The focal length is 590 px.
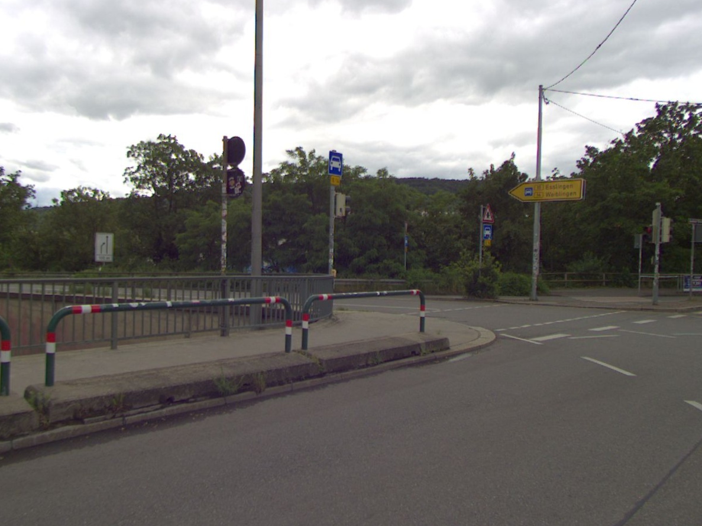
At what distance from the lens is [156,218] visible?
4431 cm

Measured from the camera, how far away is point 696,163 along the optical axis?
4128 centimetres

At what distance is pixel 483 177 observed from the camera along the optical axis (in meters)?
36.9

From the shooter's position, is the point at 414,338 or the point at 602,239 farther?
the point at 602,239

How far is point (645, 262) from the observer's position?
41149 mm

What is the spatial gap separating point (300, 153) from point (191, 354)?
102 feet

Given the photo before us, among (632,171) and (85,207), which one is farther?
(85,207)

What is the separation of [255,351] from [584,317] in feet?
37.1

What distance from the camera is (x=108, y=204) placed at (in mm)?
52959

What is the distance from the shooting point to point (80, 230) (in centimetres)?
5163

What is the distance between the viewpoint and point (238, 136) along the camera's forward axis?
9.67 metres

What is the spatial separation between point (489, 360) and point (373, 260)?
2920cm

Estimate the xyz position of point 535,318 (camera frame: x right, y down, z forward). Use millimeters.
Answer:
(4784, 1413, 16136)

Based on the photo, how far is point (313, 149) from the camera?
39.5m

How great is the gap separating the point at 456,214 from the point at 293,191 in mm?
10134

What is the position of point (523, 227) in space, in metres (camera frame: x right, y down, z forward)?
(9.96, -2.04, 35.86)

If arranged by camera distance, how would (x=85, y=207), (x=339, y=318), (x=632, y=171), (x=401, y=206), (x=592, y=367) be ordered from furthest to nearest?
(x=85, y=207), (x=632, y=171), (x=401, y=206), (x=339, y=318), (x=592, y=367)

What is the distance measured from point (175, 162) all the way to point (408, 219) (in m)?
21.2

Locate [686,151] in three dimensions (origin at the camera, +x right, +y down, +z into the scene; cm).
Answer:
(2203, -719, 4185)

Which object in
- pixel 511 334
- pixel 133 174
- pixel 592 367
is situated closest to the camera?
pixel 592 367

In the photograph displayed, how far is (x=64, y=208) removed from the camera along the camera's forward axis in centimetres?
5229

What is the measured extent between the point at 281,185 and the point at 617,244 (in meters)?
21.0

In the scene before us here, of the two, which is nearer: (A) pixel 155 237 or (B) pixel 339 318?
(B) pixel 339 318
